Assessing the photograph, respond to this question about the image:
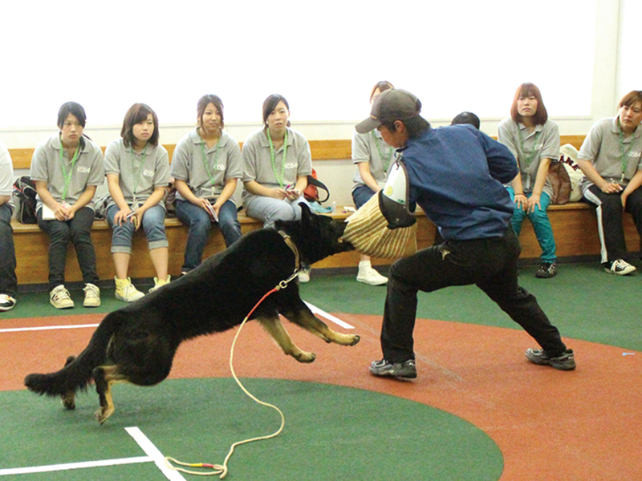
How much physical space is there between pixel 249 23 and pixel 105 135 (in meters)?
2.05

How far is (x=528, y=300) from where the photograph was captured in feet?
13.9

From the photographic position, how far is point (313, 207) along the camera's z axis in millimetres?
7207

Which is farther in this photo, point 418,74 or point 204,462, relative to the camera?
point 418,74

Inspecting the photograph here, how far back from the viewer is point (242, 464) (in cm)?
303

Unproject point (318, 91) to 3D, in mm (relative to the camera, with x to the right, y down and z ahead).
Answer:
(-33, -1730, 8500)

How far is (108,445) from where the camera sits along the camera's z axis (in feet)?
10.6

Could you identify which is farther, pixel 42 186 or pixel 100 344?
pixel 42 186

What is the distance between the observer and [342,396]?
12.8 ft

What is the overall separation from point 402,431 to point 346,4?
20.5 feet

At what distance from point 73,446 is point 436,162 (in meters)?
2.21

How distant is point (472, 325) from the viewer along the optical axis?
17.7 ft

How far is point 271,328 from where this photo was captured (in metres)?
4.14

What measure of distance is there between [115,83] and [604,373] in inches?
231

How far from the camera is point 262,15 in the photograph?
822 cm

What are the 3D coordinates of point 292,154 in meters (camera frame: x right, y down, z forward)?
(-0.28, -0.86, 7.26)

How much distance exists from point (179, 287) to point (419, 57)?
6061 mm

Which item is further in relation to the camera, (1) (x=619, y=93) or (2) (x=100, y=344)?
(1) (x=619, y=93)

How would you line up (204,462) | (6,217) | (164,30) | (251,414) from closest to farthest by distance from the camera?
(204,462) → (251,414) → (6,217) → (164,30)

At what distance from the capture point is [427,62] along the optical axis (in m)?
8.86

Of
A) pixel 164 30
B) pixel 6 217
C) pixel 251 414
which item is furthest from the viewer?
pixel 164 30

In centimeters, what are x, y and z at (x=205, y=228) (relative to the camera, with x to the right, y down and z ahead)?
(-104, -11, 661)

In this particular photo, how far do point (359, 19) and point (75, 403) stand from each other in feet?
20.1
